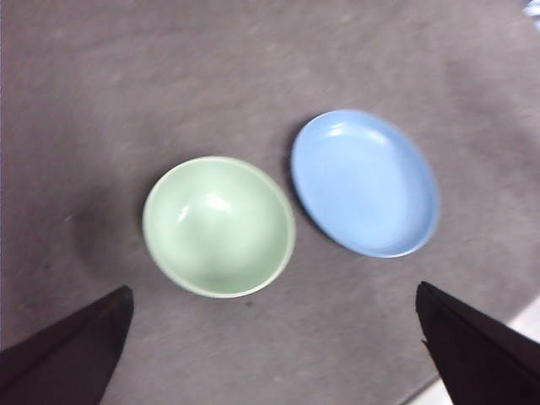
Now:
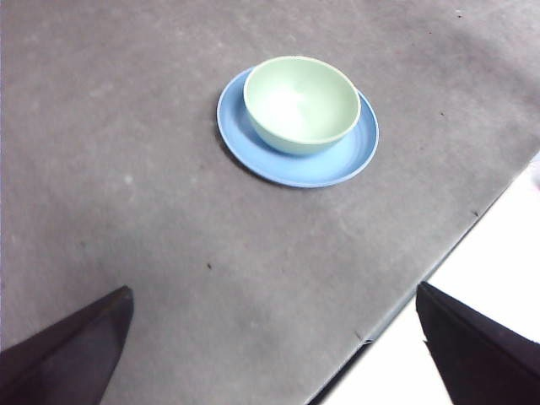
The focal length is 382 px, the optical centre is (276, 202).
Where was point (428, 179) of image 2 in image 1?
[464, 274]
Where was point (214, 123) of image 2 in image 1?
[285, 154]
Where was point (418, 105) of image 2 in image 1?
[472, 195]
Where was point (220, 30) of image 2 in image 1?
[310, 57]
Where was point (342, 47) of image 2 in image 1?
[417, 112]
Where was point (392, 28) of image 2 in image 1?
[466, 108]
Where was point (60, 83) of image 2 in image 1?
[146, 61]
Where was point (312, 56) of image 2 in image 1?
[388, 113]
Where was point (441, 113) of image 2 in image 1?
[490, 210]
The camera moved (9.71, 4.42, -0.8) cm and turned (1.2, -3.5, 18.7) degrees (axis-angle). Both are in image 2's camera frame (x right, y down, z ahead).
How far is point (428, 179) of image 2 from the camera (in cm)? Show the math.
Match in image 1: (464, 274)
Lens distortion: small
With the camera's turn undone = (464, 274) rotated by (-1.2, 3.5, -18.7) degrees = (509, 214)
Parallax in x = 509 - 428 = 81 px
Pixels from centre = 509 - 276 = 233 px
Depth = (focal length * move right - pixels from centre * move ahead) / parallax = (382 * 9.71 - 233 * (-0.8)) / 81 = (3709.22 - (-186.4)) / 81 = 3895.62 / 81 = 48.1 cm
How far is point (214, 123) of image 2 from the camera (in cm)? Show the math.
Match in image 1: (285, 154)
Lens distortion: small
With the camera's turn undone = (285, 154) rotated by (-1.2, 3.5, -18.7) degrees = (293, 158)
Parallax in x = 293 - 214 = 79 px
Pixels from centre = 293 - 276 = 17 px
Depth = (focal length * move right - pixels from centre * move ahead) / parallax = (382 * 9.71 - 17 * (-0.8)) / 79 = (3709.22 - (-13.6)) / 79 = 3722.82 / 79 = 47.1 cm
